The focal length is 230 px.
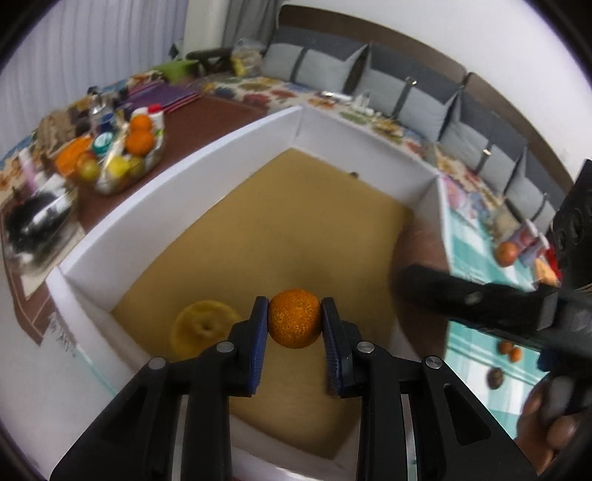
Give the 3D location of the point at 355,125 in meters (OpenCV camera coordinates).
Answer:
(0.118, -0.222, 0.376)

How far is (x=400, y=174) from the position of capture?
0.387 meters

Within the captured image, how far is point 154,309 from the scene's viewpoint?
20.9 cm

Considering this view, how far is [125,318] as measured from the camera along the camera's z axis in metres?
0.193

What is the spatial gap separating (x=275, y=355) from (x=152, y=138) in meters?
0.488

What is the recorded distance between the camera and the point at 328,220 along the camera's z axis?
1.126 ft

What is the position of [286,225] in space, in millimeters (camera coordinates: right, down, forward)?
(-8, -27, 319)

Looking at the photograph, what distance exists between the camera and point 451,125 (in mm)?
951

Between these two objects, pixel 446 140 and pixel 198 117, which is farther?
pixel 446 140

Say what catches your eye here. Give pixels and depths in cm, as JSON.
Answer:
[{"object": "white box", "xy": [185, 174], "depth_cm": 21.9}, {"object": "yellow fruit", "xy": [204, 328], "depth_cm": 16.9}]

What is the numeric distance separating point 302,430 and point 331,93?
1332 millimetres

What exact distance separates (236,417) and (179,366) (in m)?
0.154

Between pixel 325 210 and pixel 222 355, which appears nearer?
pixel 222 355

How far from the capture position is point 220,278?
251 millimetres

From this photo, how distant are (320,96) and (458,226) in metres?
0.961

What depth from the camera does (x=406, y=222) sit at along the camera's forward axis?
15.30 inches

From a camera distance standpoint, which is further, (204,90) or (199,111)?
(204,90)

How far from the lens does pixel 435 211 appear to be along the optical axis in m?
0.295
